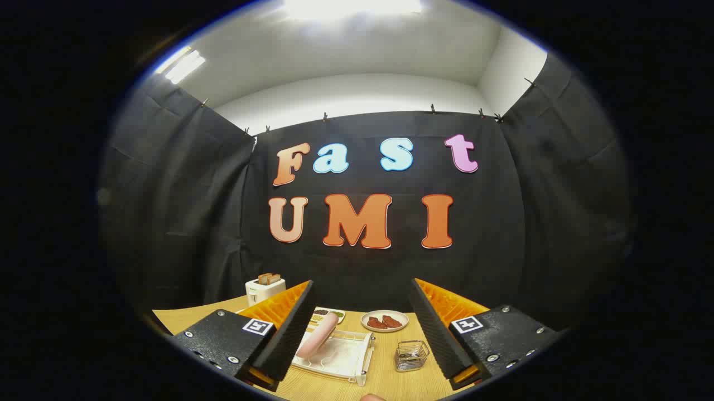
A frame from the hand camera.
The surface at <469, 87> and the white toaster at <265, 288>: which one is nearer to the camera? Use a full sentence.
In the comparison between the surface at <469, 87> and the white toaster at <265, 288>, the closer to the camera is the white toaster at <265, 288>.
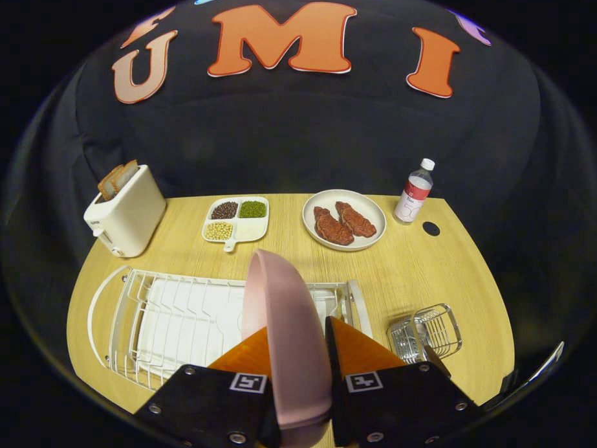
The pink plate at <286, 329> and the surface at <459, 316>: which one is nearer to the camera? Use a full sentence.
In the comparison between the pink plate at <286, 329> and the surface at <459, 316>, the closer to the camera is the pink plate at <286, 329>.
